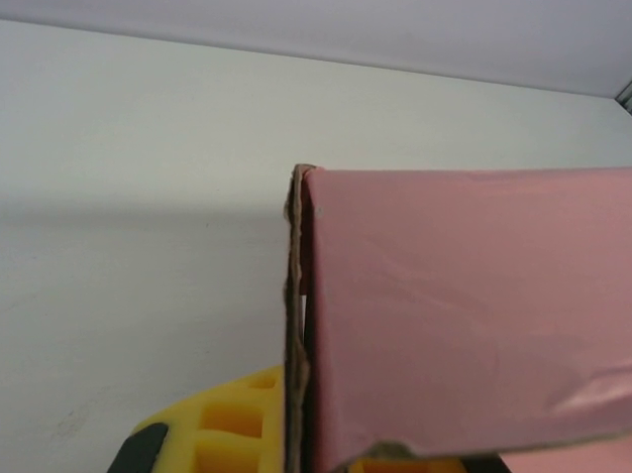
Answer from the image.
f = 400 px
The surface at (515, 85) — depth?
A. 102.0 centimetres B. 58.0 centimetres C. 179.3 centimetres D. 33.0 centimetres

B

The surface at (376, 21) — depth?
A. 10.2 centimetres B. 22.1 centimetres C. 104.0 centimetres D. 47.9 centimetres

D

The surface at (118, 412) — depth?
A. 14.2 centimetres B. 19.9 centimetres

B

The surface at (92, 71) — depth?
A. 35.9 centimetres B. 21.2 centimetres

A

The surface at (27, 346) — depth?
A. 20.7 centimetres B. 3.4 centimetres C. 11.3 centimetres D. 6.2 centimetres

A

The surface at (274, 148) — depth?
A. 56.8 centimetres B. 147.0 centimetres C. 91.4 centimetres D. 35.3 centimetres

D

